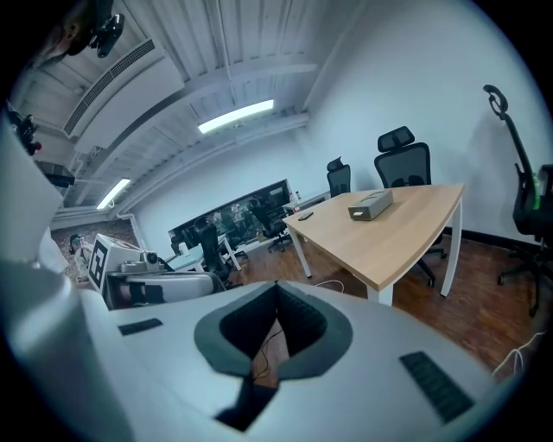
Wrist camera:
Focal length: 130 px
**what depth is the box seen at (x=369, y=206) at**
Close to 18.3 in.

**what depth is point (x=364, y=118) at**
Close to 51.3 in.

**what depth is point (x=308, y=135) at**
Close to 110.6 in.

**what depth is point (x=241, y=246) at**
Close to 136.5 in.

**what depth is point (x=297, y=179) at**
Close to 127.3 in.

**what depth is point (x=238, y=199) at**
Close to 129.1 in.

